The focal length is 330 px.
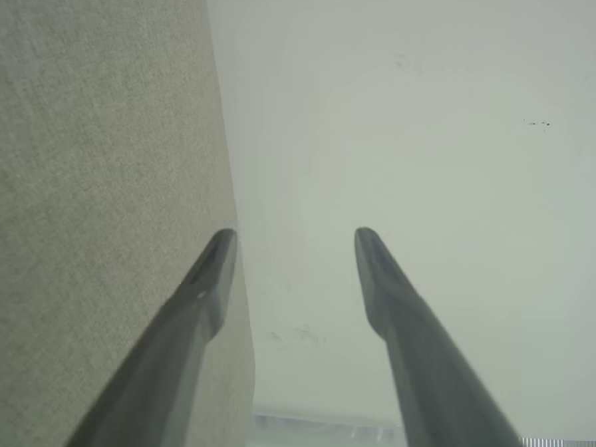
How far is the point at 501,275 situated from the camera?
0.771 m

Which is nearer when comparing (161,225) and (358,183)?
(161,225)

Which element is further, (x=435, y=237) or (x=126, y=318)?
(x=435, y=237)

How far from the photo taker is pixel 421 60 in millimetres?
512

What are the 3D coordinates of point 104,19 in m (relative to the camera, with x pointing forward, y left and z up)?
(0.167, 0.102, 0.108)

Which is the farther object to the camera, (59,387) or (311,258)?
(311,258)

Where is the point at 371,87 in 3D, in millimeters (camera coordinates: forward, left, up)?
(542, -124, 231)

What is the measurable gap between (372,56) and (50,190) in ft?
1.655

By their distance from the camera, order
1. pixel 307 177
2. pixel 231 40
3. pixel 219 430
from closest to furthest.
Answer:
pixel 219 430 < pixel 231 40 < pixel 307 177

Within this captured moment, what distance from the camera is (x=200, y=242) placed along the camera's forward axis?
0.312 m

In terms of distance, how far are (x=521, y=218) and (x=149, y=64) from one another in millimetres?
745

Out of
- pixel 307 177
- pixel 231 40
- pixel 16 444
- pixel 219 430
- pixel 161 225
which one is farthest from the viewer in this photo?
pixel 307 177

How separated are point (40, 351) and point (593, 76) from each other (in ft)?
2.509

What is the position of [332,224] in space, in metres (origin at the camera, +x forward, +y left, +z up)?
(0.714, -0.076, -0.002)

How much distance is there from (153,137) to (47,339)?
0.440 ft

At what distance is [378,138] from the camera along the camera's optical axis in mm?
594

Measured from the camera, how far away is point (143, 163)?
210 millimetres

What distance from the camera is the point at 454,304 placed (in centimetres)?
84.1

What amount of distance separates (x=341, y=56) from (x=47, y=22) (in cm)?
46.0

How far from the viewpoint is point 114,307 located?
0.628ft

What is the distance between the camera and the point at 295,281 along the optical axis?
826 millimetres

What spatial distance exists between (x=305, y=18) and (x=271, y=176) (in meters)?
0.284

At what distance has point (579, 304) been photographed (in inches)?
32.02
